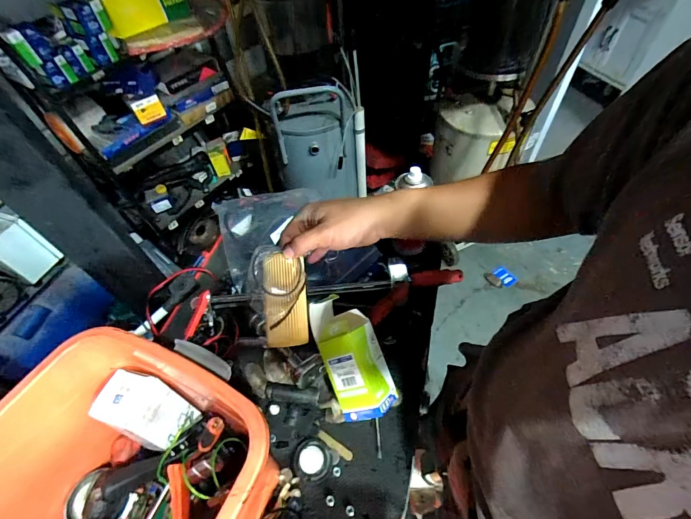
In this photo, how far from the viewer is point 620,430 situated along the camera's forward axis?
20.7 centimetres

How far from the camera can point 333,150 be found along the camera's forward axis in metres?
1.405

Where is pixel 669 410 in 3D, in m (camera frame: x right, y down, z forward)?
(0.169, 0.078, 0.181)

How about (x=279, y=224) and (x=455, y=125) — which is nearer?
(x=279, y=224)

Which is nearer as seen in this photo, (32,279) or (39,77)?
(39,77)

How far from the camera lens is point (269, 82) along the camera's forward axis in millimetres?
1642

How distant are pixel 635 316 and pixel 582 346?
4.4 centimetres

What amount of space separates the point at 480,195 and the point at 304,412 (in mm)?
381

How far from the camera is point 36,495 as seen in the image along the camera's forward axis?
396 millimetres

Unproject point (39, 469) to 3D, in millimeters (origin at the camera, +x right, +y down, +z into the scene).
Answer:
(-345, 237, 392)

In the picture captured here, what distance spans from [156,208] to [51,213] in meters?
1.191

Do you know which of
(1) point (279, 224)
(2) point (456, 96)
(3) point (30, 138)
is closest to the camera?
(3) point (30, 138)

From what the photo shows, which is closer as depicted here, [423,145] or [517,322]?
[517,322]

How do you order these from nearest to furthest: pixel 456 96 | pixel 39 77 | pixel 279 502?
pixel 279 502
pixel 39 77
pixel 456 96

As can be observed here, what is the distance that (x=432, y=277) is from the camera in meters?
0.618

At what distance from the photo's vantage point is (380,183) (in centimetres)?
215.0

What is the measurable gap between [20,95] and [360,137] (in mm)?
1175

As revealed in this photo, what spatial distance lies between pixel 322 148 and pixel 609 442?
1.311 meters

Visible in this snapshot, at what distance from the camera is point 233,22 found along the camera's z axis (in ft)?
4.438

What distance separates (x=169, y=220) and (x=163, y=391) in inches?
51.99

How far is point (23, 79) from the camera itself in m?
1.015

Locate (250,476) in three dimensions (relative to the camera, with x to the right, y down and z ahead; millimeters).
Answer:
(-82, 187, 299)

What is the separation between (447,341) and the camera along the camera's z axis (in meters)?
1.542
